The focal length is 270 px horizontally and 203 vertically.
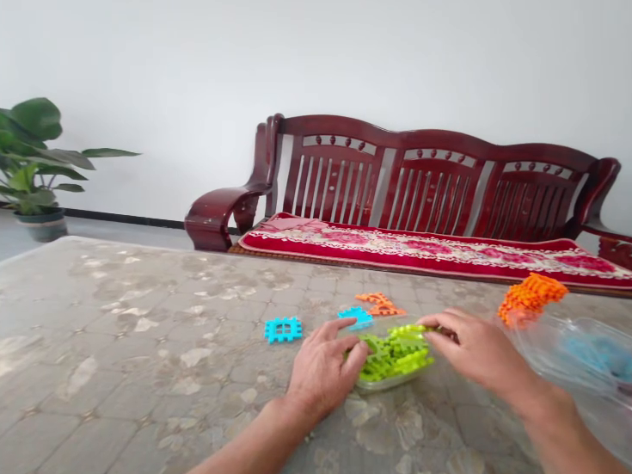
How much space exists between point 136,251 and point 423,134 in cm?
127.6

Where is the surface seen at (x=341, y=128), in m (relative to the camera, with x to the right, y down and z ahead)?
(0.124, -0.669, 1.241)

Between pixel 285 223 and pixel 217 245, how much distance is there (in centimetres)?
35.8

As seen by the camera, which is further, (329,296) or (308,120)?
(308,120)

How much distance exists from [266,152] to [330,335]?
118.1cm

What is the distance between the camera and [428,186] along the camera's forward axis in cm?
129.2

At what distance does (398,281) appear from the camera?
1.975ft

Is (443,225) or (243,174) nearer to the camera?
(443,225)

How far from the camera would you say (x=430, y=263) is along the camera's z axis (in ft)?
3.01

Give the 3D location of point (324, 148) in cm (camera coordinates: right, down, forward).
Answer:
(4.7, -55.7, 128.6)

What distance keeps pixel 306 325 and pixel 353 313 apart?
0.09 meters

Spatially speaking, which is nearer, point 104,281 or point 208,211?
point 104,281

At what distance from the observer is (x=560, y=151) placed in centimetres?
116.1

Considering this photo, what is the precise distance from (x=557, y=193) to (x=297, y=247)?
4.525ft

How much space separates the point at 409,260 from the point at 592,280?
730 millimetres

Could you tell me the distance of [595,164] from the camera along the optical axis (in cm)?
114.9

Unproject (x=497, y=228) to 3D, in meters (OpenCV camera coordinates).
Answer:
(0.962, -0.057, 1.315)

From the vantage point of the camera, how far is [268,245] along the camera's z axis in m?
0.99

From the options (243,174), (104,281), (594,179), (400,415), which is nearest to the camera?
(400,415)

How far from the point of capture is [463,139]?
3.963ft

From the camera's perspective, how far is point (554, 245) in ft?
4.15

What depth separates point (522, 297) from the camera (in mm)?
454

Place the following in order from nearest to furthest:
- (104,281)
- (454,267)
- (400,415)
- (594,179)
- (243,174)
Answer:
1. (400,415)
2. (104,281)
3. (454,267)
4. (594,179)
5. (243,174)
